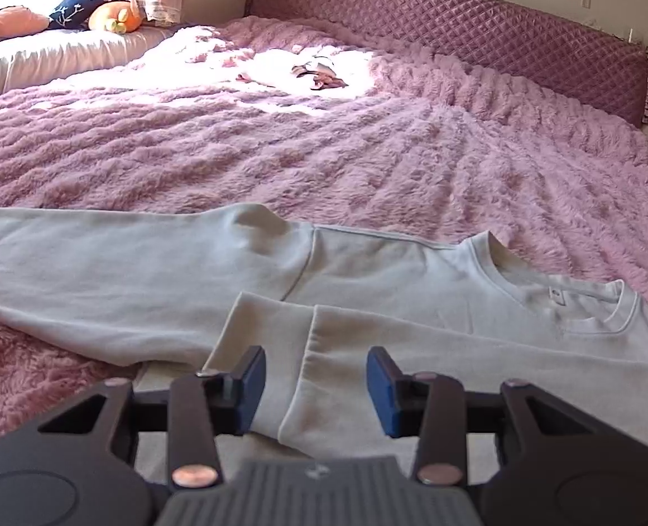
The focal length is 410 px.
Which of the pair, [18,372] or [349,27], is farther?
[349,27]

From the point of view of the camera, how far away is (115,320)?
255 mm

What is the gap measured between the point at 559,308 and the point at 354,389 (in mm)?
224

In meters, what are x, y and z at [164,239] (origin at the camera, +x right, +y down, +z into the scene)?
(-0.141, -0.021, 0.351)

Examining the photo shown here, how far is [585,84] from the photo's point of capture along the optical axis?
1.49m

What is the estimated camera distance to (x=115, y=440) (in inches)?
2.55

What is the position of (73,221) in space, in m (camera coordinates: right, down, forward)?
(-0.243, -0.040, 0.353)

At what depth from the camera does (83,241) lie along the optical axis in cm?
32.8

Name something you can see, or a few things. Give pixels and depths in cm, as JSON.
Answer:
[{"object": "pale grey sweatshirt", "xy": [412, 283], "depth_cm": 34.5}, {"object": "quilted purple headboard", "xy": [462, 19], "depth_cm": 161.1}, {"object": "pink fluffy bedspread", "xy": [379, 148], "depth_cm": 71.1}]

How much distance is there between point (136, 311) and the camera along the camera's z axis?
0.27 m

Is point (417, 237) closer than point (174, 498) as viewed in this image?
No

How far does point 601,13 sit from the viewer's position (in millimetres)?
1500

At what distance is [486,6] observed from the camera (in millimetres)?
1561

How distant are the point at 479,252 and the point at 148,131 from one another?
0.52 metres

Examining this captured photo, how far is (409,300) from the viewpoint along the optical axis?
0.32 m

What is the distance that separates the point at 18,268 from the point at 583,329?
1.589 ft

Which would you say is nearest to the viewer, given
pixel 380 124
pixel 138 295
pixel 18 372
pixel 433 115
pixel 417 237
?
pixel 18 372
